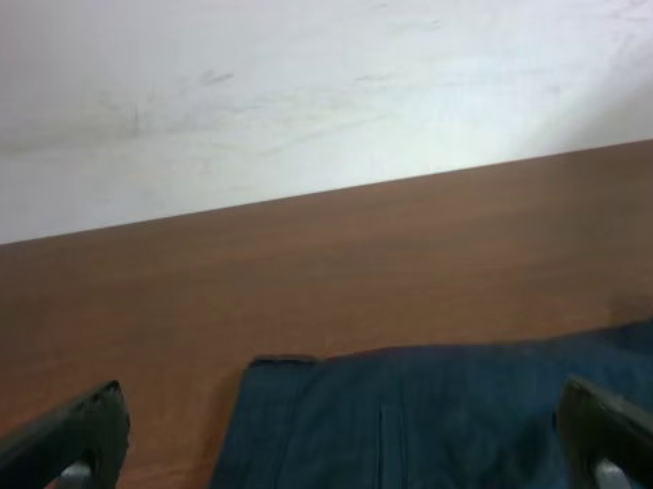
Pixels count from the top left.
Query: Depth of the spot at 316,112 from the viewer? Reply in plain English.
Result: Depth: 23.1 inches.
Query: The spot at 376,317 or the spot at 622,357, farther from camera? Reply in plain English.
Result: The spot at 376,317 is more distant.
Query: From the camera's point of view, is the spot at 422,150 or the spot at 611,372 farther away? Reply in plain English.
Result: The spot at 422,150 is further.
